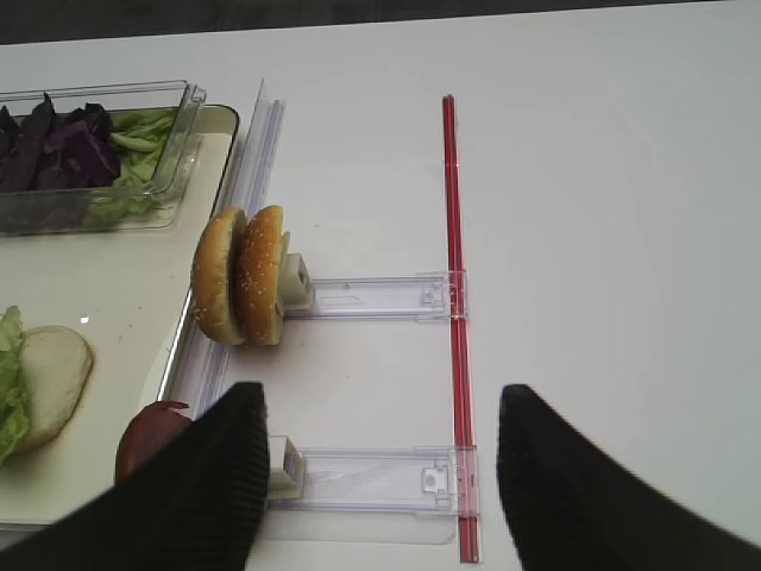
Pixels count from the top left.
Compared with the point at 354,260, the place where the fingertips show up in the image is lower.
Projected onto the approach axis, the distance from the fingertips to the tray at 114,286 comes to 31 centimetres.
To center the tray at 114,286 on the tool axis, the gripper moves 20 centimetres left and 10 centimetres down.
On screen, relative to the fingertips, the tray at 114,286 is higher.
